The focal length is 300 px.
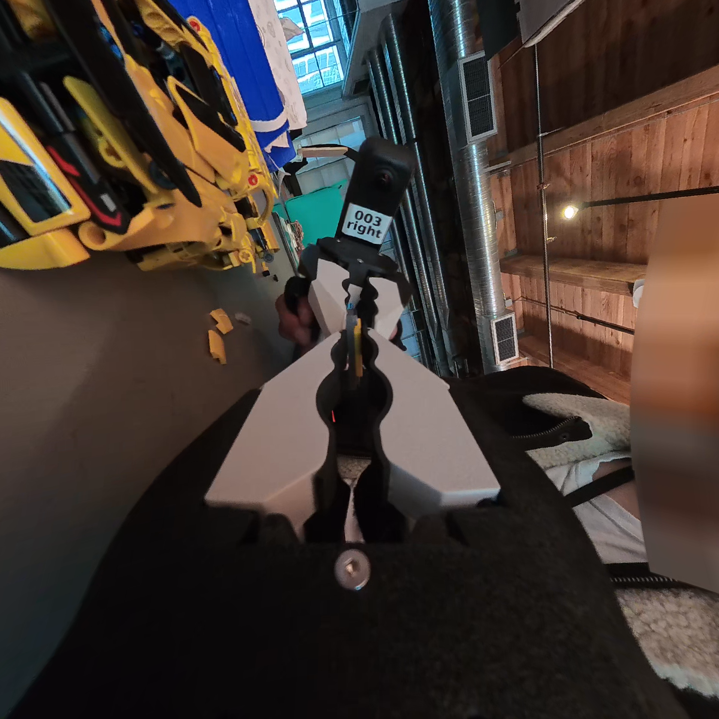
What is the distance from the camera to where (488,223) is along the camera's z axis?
11.697ft

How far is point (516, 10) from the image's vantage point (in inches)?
25.66

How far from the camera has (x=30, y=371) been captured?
3.18 inches

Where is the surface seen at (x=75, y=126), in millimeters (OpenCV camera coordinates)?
(-69, -57, 74)

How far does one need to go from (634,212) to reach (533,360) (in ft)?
6.716

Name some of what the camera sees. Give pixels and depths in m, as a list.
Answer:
- grey table (117, 389): 0.106 m

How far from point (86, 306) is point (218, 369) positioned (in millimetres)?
83

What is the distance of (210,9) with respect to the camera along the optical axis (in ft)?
1.299

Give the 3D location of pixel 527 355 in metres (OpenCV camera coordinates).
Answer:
(2.365, -0.050, 4.257)

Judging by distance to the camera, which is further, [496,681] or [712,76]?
[712,76]

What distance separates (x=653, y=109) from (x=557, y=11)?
87.15 inches

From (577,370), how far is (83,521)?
14.590 ft

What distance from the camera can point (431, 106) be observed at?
467.2cm

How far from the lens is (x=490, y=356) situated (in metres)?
4.327

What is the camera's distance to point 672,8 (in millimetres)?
1944

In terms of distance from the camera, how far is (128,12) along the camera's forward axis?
0.100 m

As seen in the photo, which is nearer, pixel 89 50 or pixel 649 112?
pixel 89 50

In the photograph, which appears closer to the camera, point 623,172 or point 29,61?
point 29,61
